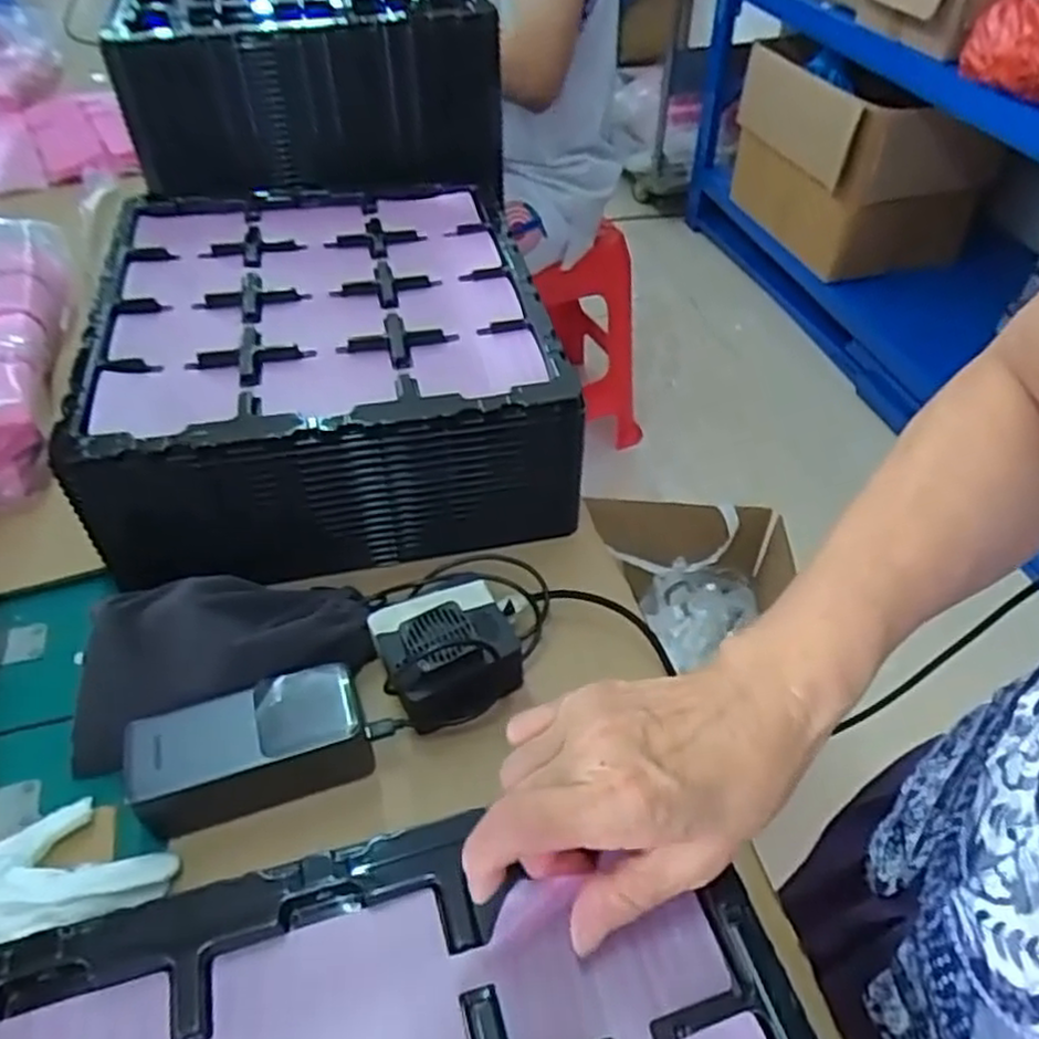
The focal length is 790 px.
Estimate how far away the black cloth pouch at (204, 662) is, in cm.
50.0
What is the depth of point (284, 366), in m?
0.602
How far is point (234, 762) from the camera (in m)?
0.440
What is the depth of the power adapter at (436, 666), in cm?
50.3
